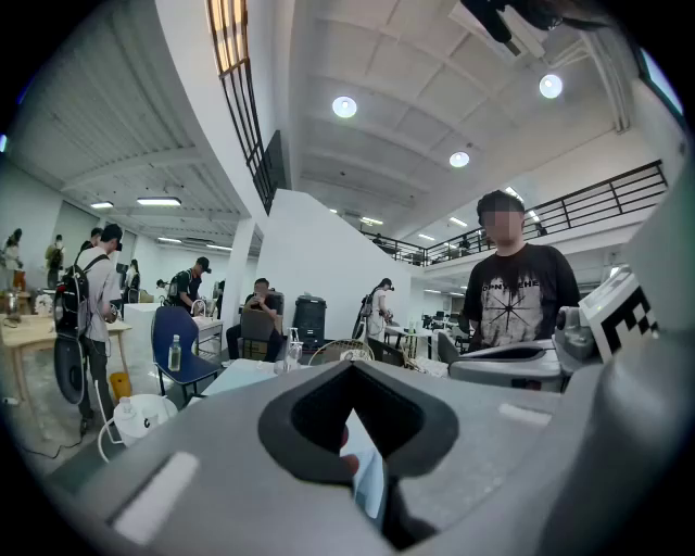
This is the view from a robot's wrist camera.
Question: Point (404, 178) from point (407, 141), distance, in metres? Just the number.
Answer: 1.57

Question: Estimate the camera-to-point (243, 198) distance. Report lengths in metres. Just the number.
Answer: 2.08

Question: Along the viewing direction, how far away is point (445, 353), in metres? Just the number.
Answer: 1.56

